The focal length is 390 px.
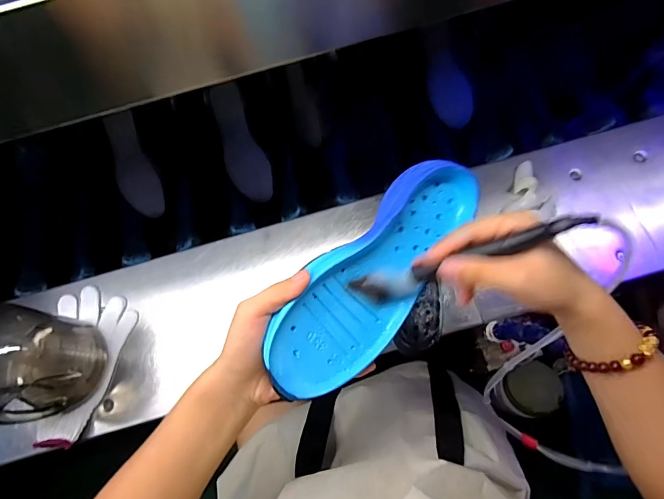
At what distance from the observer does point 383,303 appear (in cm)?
33.1

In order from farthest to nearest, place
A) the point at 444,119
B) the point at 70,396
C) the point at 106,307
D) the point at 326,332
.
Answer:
1. the point at 444,119
2. the point at 106,307
3. the point at 70,396
4. the point at 326,332

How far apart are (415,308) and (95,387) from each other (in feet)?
1.535

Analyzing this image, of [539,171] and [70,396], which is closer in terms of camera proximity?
[70,396]

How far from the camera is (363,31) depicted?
1.551ft

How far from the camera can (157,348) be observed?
0.599 metres

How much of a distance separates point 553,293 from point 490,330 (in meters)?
0.301

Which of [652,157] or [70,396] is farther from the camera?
[652,157]

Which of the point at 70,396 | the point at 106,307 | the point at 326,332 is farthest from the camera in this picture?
the point at 106,307

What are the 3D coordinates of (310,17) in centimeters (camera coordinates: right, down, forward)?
(-2.5, -27.4, 45.7)

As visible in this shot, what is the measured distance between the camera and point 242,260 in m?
0.610

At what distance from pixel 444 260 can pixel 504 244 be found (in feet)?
0.135

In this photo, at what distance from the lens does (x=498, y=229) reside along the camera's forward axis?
0.272m

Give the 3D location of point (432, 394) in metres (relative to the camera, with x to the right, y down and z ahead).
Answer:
(0.132, 0.190, 0.509)

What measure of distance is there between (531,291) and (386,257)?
116mm

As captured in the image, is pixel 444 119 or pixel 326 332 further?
pixel 444 119

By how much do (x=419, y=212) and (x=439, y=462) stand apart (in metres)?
0.230

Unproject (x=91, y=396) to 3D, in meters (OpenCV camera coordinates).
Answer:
(-0.342, 0.208, 0.549)

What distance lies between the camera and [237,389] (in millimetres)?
284

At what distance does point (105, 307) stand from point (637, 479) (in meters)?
0.668

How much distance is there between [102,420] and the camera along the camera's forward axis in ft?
1.820

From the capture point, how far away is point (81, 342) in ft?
1.858

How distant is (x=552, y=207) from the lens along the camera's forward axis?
60.3 centimetres
